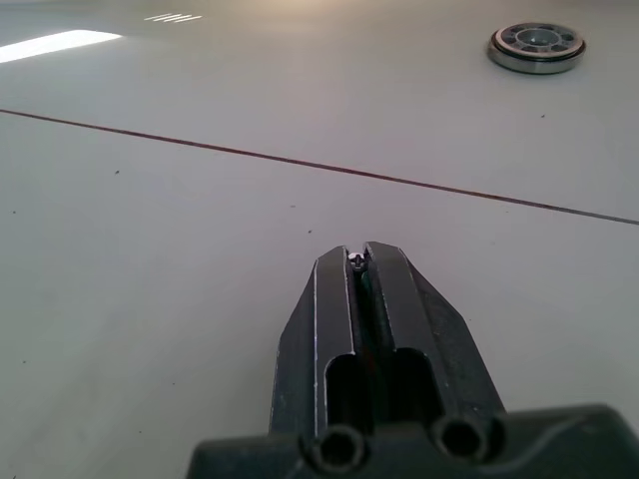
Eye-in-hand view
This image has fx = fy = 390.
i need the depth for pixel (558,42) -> Approximately 213 millimeters
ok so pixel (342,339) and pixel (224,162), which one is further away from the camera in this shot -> Pixel (224,162)
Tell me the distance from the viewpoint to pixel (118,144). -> Approximately 185 millimeters
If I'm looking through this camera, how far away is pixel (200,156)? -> Approximately 175 millimeters
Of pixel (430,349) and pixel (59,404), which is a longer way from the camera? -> Pixel (59,404)
